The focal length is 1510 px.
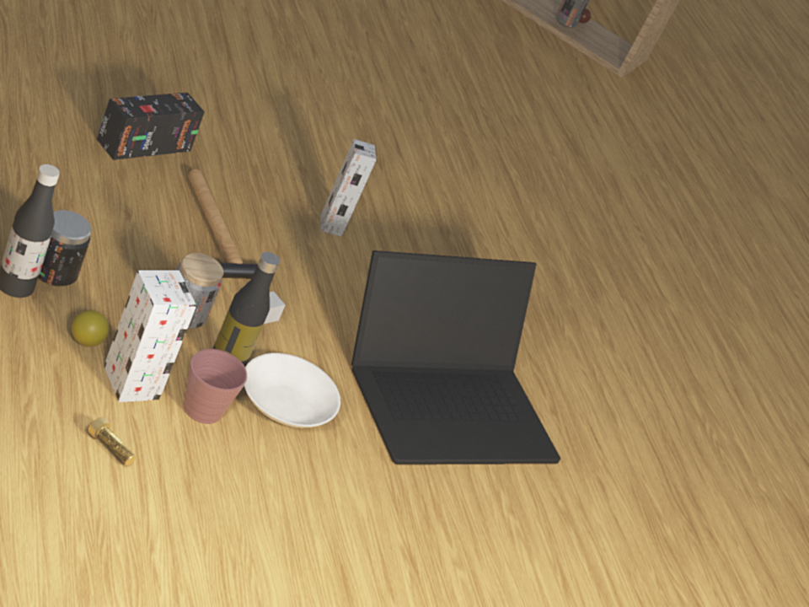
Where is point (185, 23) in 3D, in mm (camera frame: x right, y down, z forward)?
(-467, -598, 3231)

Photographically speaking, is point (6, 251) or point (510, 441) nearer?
point (6, 251)

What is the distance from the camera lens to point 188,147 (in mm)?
2857

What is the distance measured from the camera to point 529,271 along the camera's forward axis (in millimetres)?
2659

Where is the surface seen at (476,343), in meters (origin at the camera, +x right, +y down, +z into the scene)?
(0.126, 0.070, 2.652)

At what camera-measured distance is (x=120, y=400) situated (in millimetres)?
2287

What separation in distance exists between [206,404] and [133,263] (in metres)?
0.377

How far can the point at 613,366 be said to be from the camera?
9.379 ft

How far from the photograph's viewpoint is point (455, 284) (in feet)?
8.513

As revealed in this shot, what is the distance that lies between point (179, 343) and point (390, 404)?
41.5 cm

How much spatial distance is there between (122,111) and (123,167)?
0.104 meters

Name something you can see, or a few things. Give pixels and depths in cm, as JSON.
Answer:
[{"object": "bottle", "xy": [29, 237], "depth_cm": 230.7}, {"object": "jar", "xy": [66, 249], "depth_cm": 238.1}]

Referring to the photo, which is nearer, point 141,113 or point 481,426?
point 481,426

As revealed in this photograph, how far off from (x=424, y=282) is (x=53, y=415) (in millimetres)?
678

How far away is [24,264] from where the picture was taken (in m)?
2.338

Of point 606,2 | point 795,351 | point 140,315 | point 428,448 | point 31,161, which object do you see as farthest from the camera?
point 606,2

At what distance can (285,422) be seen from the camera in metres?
2.345

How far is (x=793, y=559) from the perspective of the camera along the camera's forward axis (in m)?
2.619
